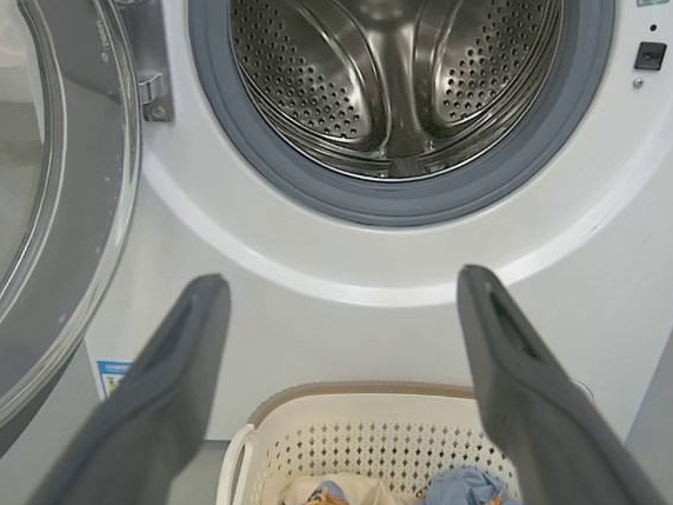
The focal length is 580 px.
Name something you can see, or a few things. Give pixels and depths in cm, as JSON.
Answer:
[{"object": "basket", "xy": [348, 432], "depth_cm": 59.6}, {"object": "drum", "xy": [397, 8], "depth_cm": 72.0}]

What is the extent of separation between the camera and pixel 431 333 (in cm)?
56.9

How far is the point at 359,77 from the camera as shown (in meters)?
0.768

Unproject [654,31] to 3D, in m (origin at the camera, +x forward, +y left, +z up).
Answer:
(0.419, -0.246, 0.170)

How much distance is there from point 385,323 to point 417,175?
0.475ft

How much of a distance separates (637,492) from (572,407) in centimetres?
1.3

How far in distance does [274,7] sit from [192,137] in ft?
1.082

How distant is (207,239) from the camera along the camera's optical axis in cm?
51.4

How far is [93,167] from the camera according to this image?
1.076 feet

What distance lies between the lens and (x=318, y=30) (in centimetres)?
73.3

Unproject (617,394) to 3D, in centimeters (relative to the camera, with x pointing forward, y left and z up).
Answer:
(61.0, -29.1, -14.8)

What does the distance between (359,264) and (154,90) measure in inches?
9.32

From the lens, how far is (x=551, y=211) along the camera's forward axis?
0.510 metres

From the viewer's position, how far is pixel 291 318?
560mm

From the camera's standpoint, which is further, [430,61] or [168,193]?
[430,61]

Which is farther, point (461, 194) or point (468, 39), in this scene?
point (468, 39)

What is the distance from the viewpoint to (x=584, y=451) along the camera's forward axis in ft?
0.233
